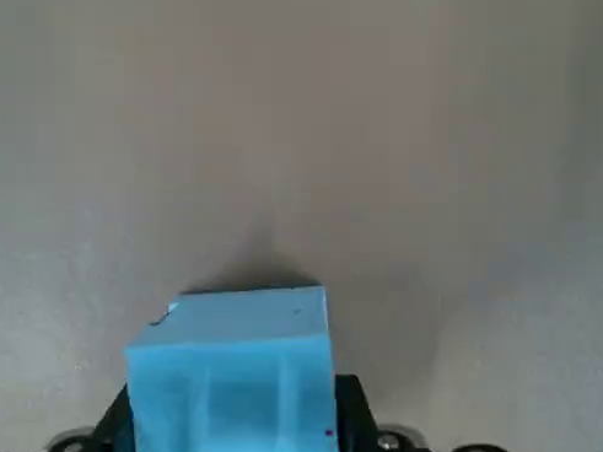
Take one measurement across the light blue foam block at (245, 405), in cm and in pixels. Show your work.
Actual span ≈ 5.4 cm
Edge pixels: (135, 414), (333, 399)
Span in the image = sqrt((333 - 135)^2 + (414 - 399)^2) = 199 px
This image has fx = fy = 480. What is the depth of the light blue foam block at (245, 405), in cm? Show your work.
Distance = focal length * actual span / span in the image = 480 * 5.4 / 199 = 13.0 cm
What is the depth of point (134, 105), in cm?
18.6
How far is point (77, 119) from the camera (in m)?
0.19
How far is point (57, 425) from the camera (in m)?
0.20
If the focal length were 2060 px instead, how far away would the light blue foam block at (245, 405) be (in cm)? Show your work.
Distance = focal length * actual span / span in the image = 2060 * 5.4 / 199 = 55.9 cm
